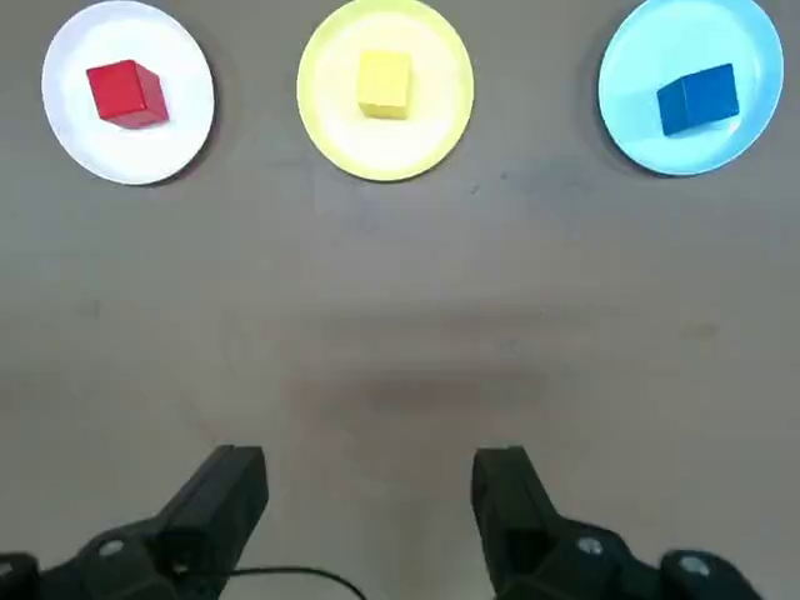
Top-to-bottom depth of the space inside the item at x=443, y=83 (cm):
1.2
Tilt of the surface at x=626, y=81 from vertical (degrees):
86
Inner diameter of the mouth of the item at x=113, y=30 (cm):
16.8
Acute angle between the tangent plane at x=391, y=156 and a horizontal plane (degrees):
3
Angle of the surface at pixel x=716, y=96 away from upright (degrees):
86
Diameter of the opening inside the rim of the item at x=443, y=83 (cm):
17.3
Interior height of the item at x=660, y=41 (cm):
1.4
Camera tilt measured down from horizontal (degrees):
81
